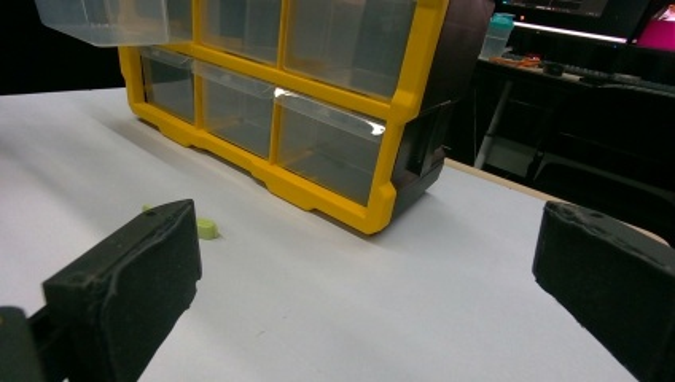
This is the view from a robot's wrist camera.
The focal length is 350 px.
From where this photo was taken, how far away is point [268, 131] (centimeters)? 35.0 centimeters.
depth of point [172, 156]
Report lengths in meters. 0.389 meters.
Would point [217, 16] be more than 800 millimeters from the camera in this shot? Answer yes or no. No.
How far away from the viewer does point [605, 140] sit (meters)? 1.001 meters.
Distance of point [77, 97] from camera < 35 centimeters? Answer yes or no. No.
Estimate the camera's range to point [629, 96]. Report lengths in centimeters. 93.0 centimeters.
